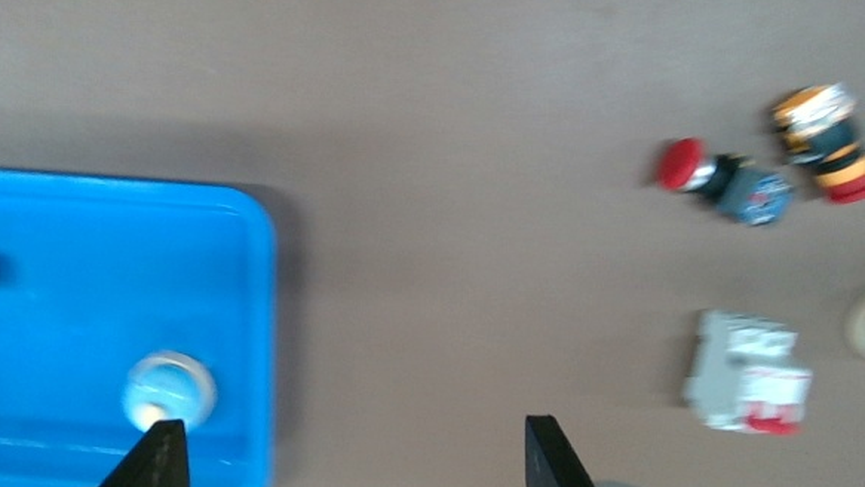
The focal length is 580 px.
- Starting at the bell in the picture, which horizontal direction leads away from the white breaker, left or right?
- Left
- Suppose an object were set at the exact midpoint of the bell and the white breaker. Would it show up right of the bell in the image?
- Yes
